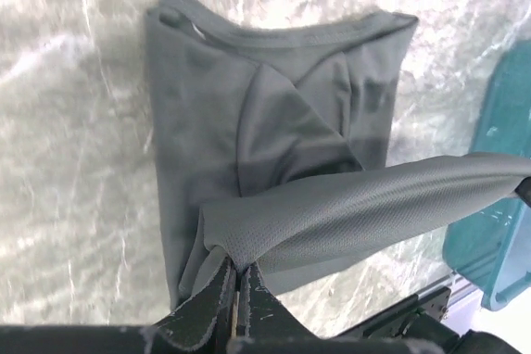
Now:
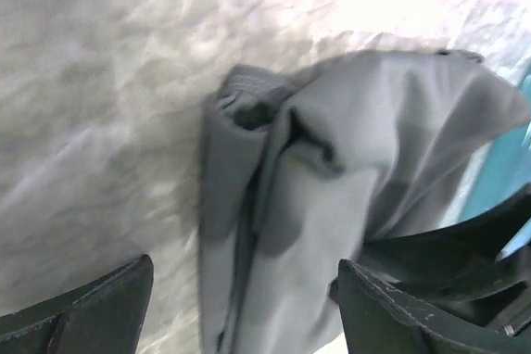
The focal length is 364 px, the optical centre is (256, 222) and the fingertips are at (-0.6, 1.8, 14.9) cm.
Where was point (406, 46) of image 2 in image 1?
[335, 15]
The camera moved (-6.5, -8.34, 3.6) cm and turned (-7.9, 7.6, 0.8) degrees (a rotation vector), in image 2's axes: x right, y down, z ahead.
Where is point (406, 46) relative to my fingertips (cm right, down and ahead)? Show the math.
Match in image 1: (335, 15)
Lens distortion: small
Without the rotation = (335, 15) rotated by (7.9, -7.6, -0.8) degrees = (287, -53)
Parallax in x = 287 - 406 = -119 px
Pixels from centre = 287 - 256 = 31 px
Depth = (focal length × move right - pixels from centre × move ahead) / parallax = (364 × (-6.5) - 31 × 3.6) / (-119) = (-2366 - 111.6) / (-119) = -2477.6 / (-119) = 20.8 cm
Right of the camera ≈ 8.7 cm
Down from the camera ≈ -10.2 cm
Offset = (right, down, depth) - fingertips = (8.7, -10.2, 20.8) - (-0.6, 1.8, 14.9) = (9.3, -12.0, 5.9) cm
If I closed now, would that point be between the fingertips? no
